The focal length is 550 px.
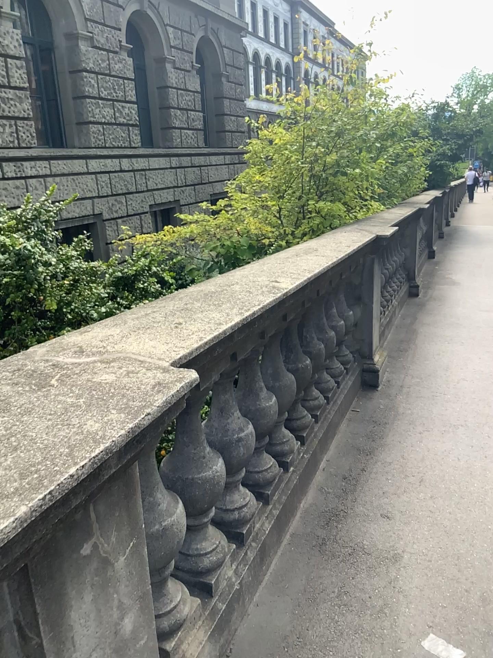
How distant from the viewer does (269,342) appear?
219cm

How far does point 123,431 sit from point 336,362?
257cm

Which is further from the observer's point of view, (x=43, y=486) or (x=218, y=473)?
(x=218, y=473)

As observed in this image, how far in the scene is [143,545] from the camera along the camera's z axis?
1.10 m

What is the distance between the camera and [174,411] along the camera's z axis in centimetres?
98

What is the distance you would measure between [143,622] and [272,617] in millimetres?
836

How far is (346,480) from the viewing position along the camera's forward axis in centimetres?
262

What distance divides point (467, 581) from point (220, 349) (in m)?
1.28

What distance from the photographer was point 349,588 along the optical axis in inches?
75.9

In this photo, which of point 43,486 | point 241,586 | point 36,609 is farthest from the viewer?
point 241,586

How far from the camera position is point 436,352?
4547 millimetres

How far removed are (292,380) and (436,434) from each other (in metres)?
1.11

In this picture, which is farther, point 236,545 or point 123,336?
point 236,545

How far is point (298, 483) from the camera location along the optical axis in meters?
2.36

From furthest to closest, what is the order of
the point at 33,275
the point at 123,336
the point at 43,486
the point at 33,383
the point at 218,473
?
the point at 33,275, the point at 218,473, the point at 123,336, the point at 33,383, the point at 43,486

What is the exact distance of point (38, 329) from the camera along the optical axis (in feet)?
7.31

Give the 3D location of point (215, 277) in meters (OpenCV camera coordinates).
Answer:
(-0.10, -0.15, 1.89)

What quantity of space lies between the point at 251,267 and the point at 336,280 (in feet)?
3.73

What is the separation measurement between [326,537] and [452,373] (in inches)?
89.8

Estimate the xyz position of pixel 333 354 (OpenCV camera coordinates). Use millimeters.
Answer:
(519, 193, 3221)

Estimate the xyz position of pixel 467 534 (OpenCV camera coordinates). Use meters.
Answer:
(0.89, 0.85, 2.20)

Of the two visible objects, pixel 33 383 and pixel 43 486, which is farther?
pixel 33 383

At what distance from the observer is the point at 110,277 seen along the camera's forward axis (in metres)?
2.85
